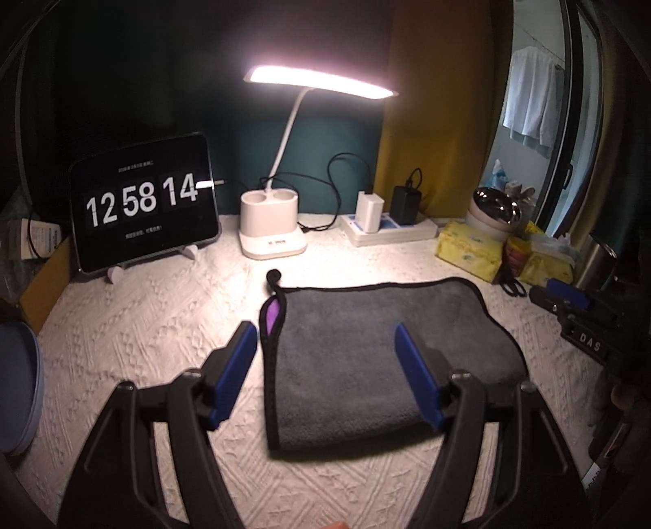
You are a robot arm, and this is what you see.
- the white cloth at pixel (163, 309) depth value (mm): 251
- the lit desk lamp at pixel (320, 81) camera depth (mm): 192
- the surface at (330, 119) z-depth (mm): 351
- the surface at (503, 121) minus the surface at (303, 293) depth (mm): 973
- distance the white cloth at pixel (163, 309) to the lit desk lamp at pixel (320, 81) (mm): 303
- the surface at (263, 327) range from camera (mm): 254
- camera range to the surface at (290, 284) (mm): 321
